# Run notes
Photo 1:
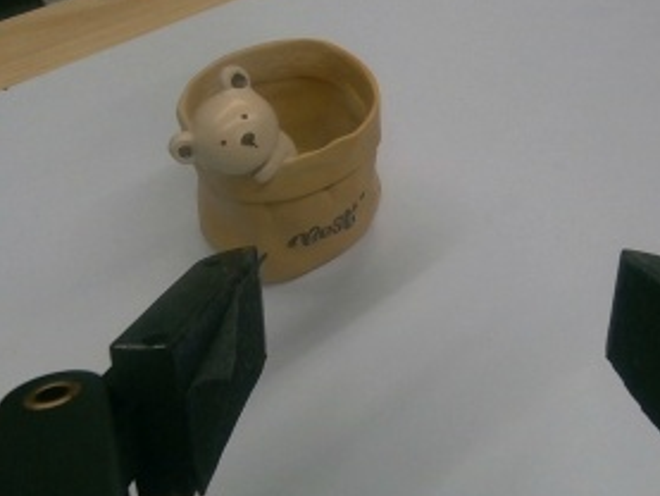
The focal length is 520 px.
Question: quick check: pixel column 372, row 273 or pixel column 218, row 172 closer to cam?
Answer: pixel column 218, row 172

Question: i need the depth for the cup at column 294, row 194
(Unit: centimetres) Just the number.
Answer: 20.0

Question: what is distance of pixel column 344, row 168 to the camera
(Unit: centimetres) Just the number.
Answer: 20.4

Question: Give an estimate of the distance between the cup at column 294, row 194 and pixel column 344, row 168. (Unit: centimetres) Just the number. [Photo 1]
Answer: 2.2

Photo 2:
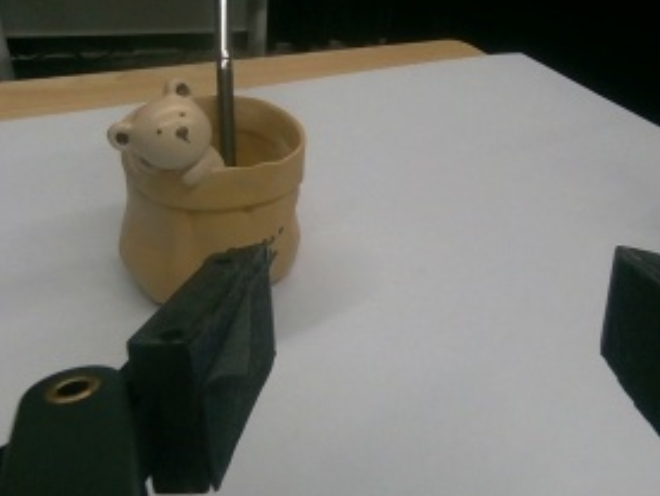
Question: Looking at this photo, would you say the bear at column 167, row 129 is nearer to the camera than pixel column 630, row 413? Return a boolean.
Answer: True

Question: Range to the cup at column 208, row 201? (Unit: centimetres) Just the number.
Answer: 21.8

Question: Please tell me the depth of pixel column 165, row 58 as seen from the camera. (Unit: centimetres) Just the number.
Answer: 206.9

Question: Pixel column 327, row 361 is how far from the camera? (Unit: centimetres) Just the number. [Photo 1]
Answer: 22.8

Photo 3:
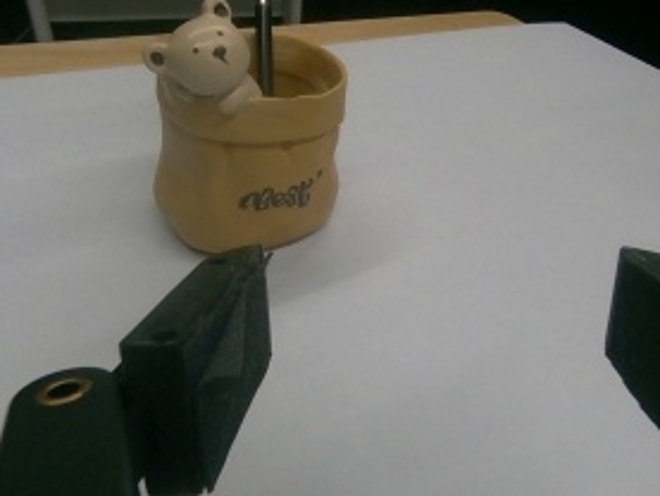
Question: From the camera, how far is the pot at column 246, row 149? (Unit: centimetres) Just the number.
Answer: 21.0

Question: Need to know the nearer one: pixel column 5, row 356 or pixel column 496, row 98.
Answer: pixel column 5, row 356

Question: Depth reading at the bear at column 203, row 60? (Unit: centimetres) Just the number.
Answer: 18.1

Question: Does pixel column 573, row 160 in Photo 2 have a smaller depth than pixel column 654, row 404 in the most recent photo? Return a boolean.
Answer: False

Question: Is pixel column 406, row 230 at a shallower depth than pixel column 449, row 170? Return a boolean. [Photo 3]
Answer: True

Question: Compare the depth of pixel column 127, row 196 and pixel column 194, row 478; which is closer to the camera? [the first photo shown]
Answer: pixel column 194, row 478

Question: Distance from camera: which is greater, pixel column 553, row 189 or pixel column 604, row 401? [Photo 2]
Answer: pixel column 553, row 189

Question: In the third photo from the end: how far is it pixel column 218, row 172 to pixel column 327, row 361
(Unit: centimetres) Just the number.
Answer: 9.5

